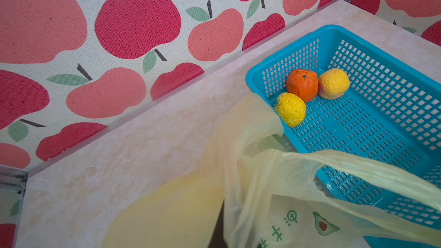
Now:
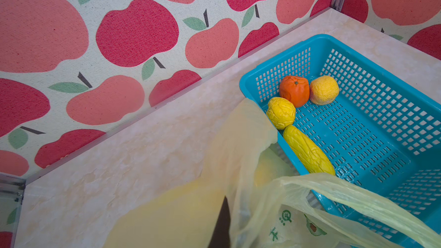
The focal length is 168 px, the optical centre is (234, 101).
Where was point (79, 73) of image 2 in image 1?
[79, 65]
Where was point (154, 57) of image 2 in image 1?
[156, 48]
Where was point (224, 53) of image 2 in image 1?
[227, 45]
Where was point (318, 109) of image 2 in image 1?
[327, 103]
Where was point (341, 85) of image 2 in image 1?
[351, 78]
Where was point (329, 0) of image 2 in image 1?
out of view
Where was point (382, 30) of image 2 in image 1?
[394, 23]
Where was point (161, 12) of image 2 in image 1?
[162, 1]
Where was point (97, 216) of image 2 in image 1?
[99, 211]
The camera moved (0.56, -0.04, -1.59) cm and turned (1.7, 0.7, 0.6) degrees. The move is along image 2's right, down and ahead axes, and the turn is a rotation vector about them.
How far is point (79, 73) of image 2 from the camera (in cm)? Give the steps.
In image 1: (79, 65)
Lens distortion: small
Corrected for the turn = (79, 65) rotated by (-1.7, -0.7, -0.6) degrees = (76, 71)
Shift in x = 76 - 79 = -3 px, too small to triangulate
Depth by eye: about 39.5 cm
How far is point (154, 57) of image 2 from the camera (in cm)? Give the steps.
In image 1: (156, 48)
Lens distortion: small
Corrected for the turn = (156, 48) rotated by (-1.7, -0.7, -0.6) degrees = (154, 54)
Shift in y = 54 - 57 = -3 px, too small to triangulate
Depth by eye: about 46.2 cm
